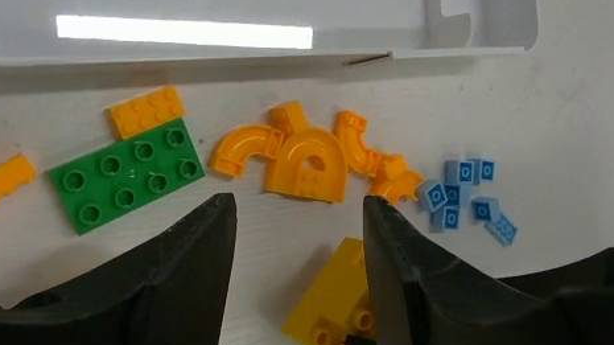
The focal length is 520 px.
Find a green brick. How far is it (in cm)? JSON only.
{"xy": [131, 173], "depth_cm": 23.3}
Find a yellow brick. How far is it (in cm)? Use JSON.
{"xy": [13, 173], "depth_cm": 20.4}
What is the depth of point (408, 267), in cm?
9.1
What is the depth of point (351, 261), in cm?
28.0
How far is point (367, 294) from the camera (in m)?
0.262
